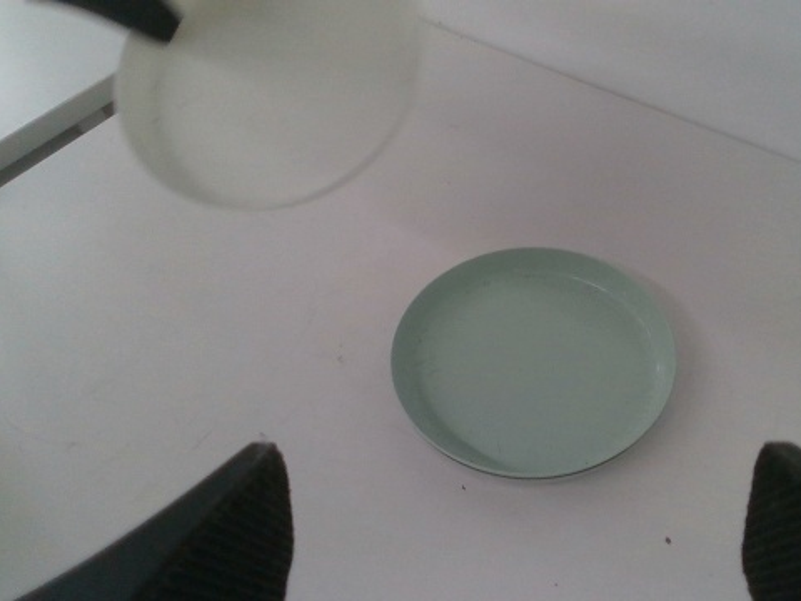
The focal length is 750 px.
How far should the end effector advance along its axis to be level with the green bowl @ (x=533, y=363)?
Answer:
~0.368 m
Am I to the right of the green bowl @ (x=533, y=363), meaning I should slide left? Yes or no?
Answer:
no
